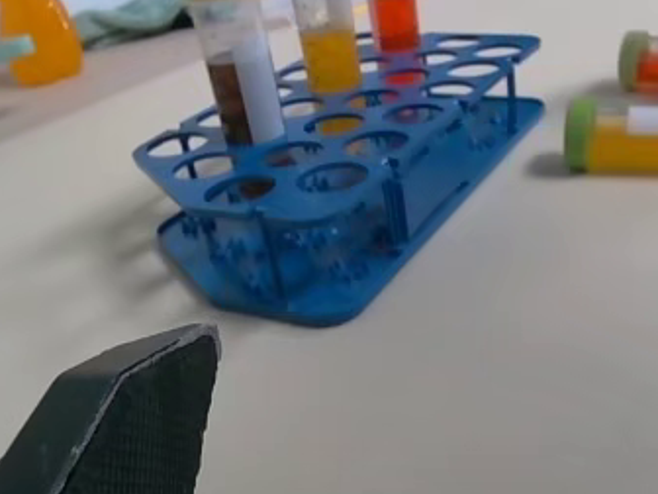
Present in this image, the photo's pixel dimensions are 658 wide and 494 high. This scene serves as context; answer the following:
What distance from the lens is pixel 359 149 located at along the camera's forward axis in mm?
325

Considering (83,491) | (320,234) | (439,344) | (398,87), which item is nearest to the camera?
(83,491)

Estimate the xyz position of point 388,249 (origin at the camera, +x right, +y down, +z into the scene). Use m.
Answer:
(0.025, 0.001, 0.318)

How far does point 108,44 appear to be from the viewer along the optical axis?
80.5 centimetres

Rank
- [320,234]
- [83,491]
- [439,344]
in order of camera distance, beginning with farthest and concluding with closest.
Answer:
[320,234]
[439,344]
[83,491]

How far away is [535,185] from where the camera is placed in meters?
0.37

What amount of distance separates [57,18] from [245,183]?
0.46 meters

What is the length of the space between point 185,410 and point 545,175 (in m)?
0.32

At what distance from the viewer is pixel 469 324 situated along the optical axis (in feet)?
0.90

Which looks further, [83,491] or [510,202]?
[510,202]

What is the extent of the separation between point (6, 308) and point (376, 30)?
0.816ft

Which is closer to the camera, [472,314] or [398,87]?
[472,314]

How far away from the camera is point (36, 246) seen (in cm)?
39.7

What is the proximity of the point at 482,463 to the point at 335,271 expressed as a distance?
122 millimetres

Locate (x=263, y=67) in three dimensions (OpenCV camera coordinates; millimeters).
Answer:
(-26, -75, 333)

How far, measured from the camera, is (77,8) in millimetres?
811

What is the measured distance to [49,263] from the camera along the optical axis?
0.38 m

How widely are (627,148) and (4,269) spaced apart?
0.30m

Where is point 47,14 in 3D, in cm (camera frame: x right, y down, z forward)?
(-23.6, -19.7, 69.1)

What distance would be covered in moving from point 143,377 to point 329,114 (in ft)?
0.97

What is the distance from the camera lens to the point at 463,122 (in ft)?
1.16

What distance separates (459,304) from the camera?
0.939 feet

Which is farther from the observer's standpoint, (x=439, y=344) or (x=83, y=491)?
(x=439, y=344)
